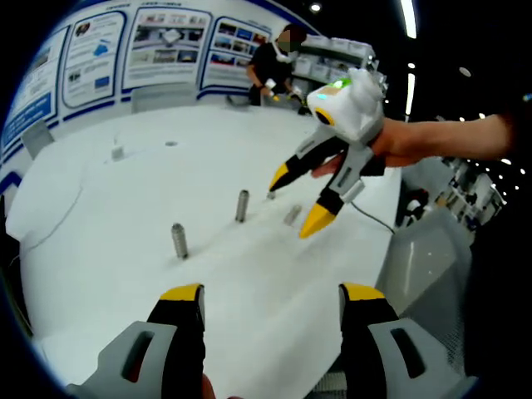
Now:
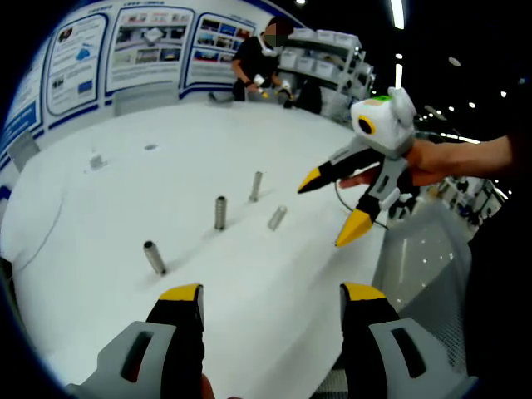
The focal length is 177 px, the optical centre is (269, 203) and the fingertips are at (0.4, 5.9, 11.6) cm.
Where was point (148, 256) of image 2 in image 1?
[174, 238]
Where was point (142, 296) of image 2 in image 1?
[161, 278]
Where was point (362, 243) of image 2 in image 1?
[369, 245]
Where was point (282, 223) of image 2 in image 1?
[296, 221]
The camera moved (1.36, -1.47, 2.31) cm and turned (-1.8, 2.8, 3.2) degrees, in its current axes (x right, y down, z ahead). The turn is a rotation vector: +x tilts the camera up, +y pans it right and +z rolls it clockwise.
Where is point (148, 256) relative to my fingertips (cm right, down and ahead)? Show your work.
In image 1: (174, 238)
Lens distortion: too large to triangulate
Depth by eye ≈ 14.8 cm
Right of the camera ≈ -12.6 cm
Down from the camera ≈ 5.5 cm
From the fingertips = (right, down, depth) − fingertips = (-12.6, 5.5, 14.8) − (0.4, 5.9, 11.6) = (-13.0, -0.4, 3.2) cm
Would the fingertips close on that exact spot? no
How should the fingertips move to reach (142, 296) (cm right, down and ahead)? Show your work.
In image 1: (161, 278)
Lens distortion: too large to triangulate
Depth by eye ≈ 14.7 cm
Right of the camera ≈ -14.9 cm
Down from the camera ≈ 10.9 cm
From the fingertips = (right, down, depth) − fingertips = (-14.9, 10.9, 14.7) − (0.4, 5.9, 11.6) = (-15.3, 5.0, 3.1) cm
Would the fingertips close on that exact spot? no
